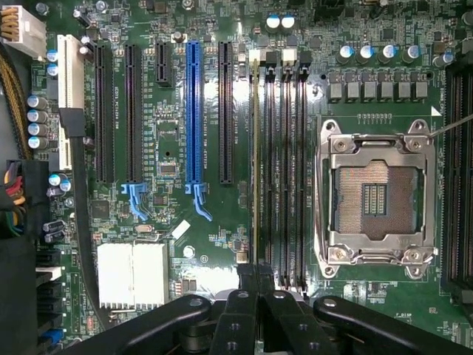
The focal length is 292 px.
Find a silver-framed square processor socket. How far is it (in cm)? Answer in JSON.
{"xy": [373, 200], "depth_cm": 18.5}
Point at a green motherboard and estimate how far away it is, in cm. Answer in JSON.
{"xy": [169, 134], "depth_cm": 19.4}
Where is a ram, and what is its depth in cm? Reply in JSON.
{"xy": [257, 163], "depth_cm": 18.6}
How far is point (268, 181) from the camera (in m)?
0.190
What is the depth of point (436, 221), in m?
0.185
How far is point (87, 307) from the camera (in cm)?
20.1
